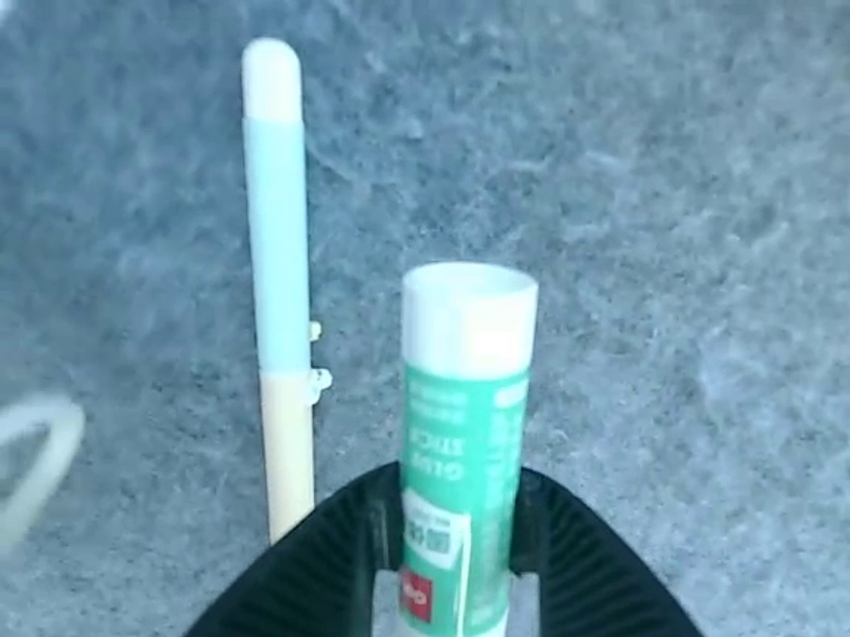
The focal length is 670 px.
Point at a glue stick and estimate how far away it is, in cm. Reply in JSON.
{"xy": [462, 430], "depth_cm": 11.0}
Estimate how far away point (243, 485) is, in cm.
18.6
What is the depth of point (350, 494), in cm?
11.7
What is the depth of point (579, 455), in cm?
17.8
